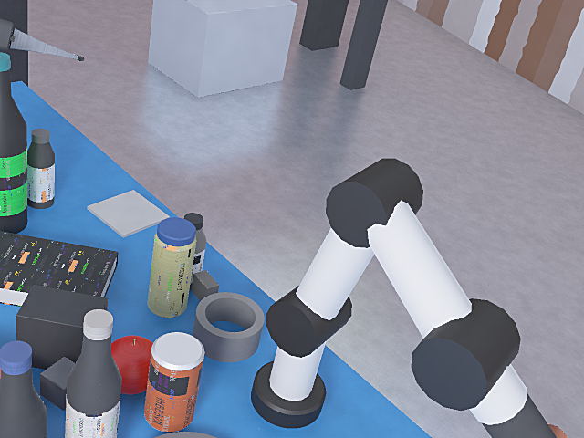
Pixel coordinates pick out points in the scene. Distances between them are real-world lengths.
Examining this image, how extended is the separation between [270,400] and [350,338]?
131.9cm

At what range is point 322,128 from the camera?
11.383ft

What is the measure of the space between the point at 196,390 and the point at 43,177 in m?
0.533

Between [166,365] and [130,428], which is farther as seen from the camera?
[130,428]

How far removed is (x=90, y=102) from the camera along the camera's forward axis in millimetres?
3241

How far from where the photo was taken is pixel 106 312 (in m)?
0.798

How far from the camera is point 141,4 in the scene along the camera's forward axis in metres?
4.366

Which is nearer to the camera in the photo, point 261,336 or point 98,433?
point 98,433

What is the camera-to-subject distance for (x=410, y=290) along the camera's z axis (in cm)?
75.2

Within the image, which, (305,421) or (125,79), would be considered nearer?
(305,421)

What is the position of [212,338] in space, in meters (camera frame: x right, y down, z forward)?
(-0.115, 0.171, 1.072)

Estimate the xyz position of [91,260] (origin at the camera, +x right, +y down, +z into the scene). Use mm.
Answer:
(-317, 66, 1177)

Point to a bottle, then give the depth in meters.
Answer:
(40, 171), 1.269 meters

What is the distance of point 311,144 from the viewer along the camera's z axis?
3.313 metres

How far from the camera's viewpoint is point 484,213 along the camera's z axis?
309.6 centimetres

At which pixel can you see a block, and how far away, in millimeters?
[203, 285], 1170 millimeters

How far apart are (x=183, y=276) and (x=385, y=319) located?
140.4cm

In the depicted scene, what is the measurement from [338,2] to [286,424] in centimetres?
353.3

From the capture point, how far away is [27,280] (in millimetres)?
1111
